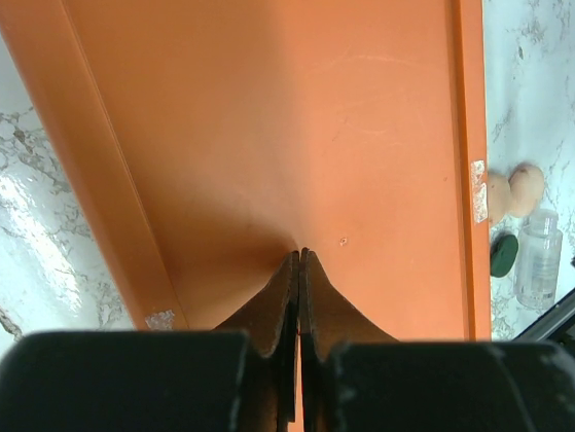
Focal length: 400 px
(1) What's the distance from my viewpoint to the surface at [327, 117] (m)? Round it.
Solution: 0.14 metres.
(2) From where the camera is, is the surface at [276, 192] the more distant one compared to the surface at [571, 41]?
Solution: No.
(3) Depth reading at the surface at [288, 25] (m)? Round it.
Solution: 0.13 metres.
(4) Compute the depth of the surface at [386, 399] in camera coordinates. I need it in m. Round it.
Solution: 0.03 metres.
(5) Find the depth of the surface at [436, 158]. I need it in m. Round it.
Solution: 0.17 metres.
(6) Let me know the depth of the surface at [532, 183]. I need it in m. Round it.
Solution: 0.43 metres.
(7) How distant is the surface at [532, 183] from the surface at [436, 158] (m)? Round it.
Solution: 0.33 metres.
